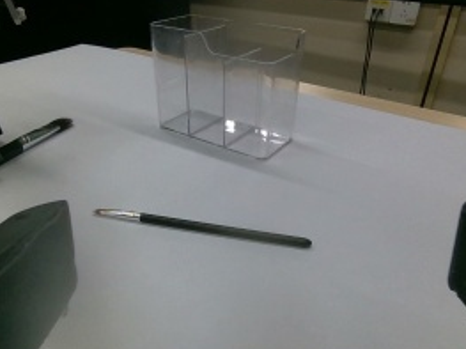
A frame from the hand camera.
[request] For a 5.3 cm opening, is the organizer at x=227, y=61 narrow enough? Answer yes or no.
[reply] no
